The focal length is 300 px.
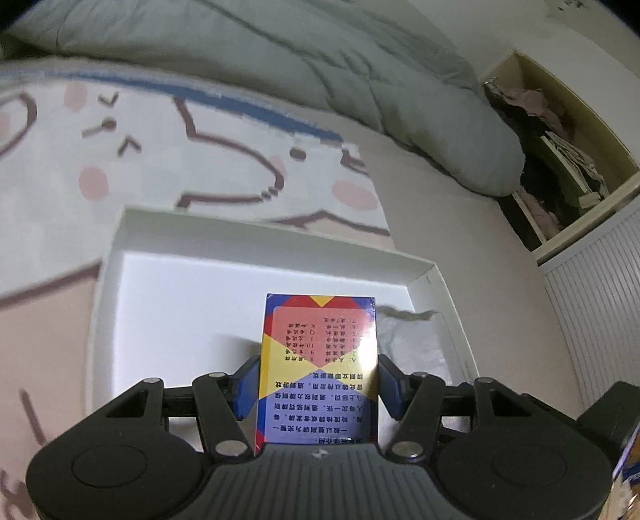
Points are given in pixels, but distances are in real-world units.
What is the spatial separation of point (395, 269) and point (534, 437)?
0.906 ft

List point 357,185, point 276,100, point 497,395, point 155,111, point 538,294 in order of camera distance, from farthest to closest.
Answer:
point 538,294 → point 276,100 → point 357,185 → point 155,111 → point 497,395

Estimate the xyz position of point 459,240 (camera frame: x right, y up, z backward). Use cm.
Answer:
(29.9, 10.9, -58.3)

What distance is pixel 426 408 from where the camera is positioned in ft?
0.26

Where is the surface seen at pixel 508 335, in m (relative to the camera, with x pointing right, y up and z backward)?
(0.383, -0.088, -0.515)

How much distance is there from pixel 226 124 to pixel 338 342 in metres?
0.31

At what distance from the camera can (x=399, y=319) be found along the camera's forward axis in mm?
307

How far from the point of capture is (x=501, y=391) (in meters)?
0.08

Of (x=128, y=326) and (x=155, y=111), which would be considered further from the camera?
(x=155, y=111)

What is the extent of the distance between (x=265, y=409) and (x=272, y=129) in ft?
1.21

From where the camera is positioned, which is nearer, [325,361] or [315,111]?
[325,361]

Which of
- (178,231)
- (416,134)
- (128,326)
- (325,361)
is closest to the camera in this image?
(325,361)

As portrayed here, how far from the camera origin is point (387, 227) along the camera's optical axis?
15.01 inches

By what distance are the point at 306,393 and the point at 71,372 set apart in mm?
151

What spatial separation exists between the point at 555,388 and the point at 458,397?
0.78 metres

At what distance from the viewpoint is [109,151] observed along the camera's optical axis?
21.3 centimetres

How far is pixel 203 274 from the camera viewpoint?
225 mm

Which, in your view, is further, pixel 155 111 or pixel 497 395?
pixel 155 111

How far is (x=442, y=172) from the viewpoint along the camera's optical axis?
78.1 centimetres

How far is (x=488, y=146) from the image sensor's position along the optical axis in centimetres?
78.6

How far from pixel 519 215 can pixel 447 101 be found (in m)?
0.56

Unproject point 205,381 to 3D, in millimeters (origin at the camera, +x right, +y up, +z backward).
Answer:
(-40, -31, -96)

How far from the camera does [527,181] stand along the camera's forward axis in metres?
1.01
